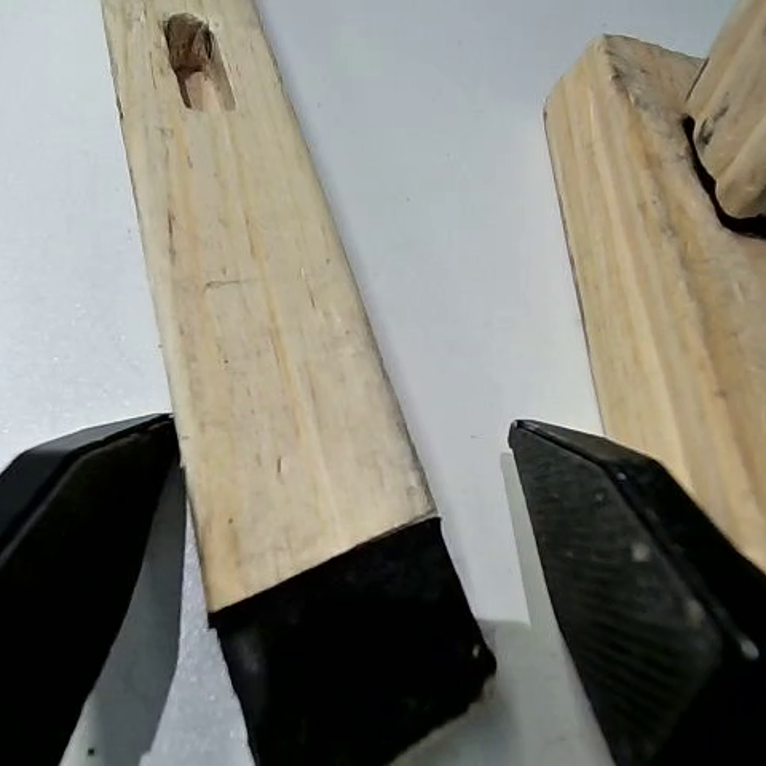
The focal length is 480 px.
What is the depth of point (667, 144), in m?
0.12
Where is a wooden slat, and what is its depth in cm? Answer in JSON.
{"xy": [297, 450], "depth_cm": 8.1}
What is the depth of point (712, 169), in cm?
11.5
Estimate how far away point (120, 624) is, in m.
0.08
